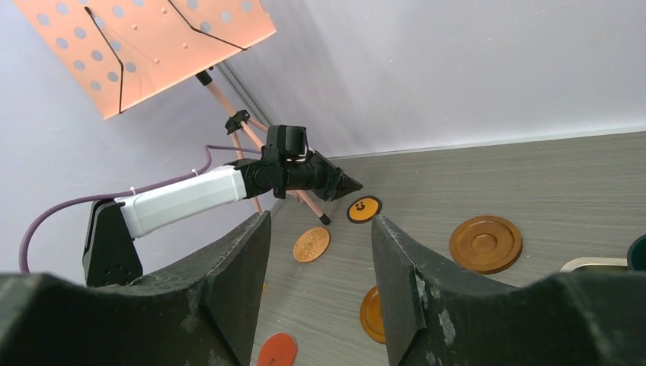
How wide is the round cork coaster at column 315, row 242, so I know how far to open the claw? 3.9 in.
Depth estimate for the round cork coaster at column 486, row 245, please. 21.0 in.
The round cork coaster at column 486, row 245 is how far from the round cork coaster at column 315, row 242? 14.6 in.
